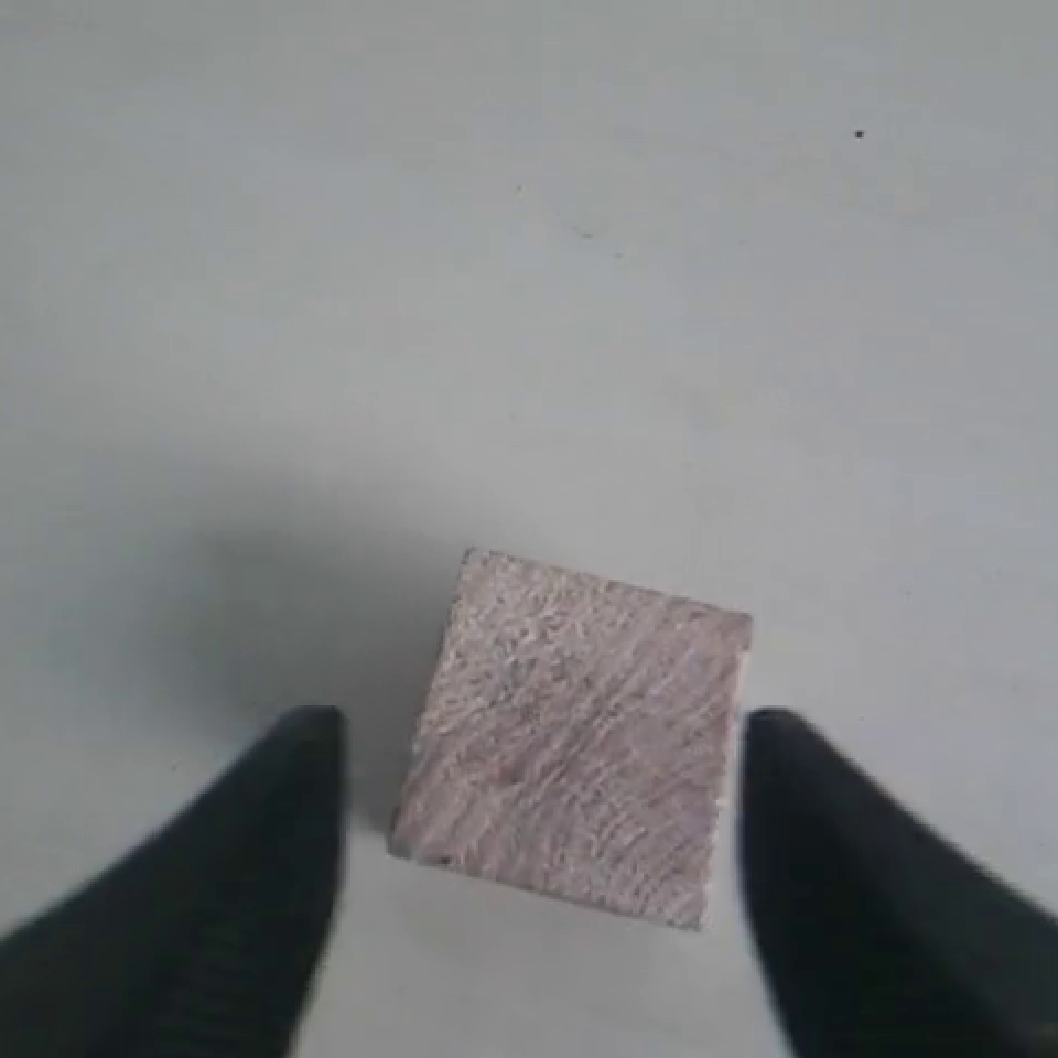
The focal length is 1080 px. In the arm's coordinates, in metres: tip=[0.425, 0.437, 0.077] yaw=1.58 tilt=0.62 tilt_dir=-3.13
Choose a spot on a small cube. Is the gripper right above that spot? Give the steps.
Small cube: pixel (574, 737)
Where the gripper would land: (530, 774)
Error right in the image ≈ 0.007 m
Error up in the image ≈ 0.006 m
Image right, in the arm's axes = (cos(yaw), sin(yaw)) = (cos(1.58), sin(1.58)) = (-0.009, 1.000)
Image up, in the arm's axes = (-sin(yaw), cos(yaw)) = (-1.000, -0.009)
Move = error right × image right + error up × image up = 0.007 × (-0.009, 1.000) + 0.006 × (-1.000, -0.009) = (-0.006, 0.007) m
Goal = tip + move = (0.425, 0.437) + (-0.006, 0.007) = (0.419, 0.444) m
Length of the move = √((-0.006)² + 0.007²) = 0.009 m
Lined up (within 0.02 m)? 0.009 < 0.02, so yes
